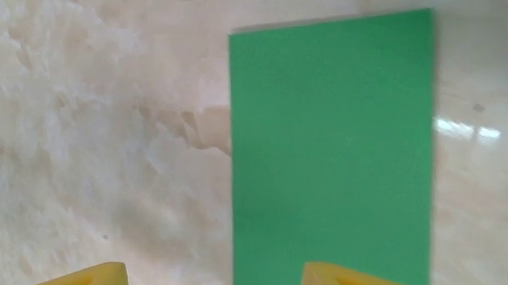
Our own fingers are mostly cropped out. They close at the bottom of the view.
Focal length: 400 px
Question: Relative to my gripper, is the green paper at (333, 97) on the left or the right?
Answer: Right.

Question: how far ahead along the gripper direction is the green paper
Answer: 101 mm.

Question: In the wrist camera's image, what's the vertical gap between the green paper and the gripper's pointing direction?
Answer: 7 mm up.

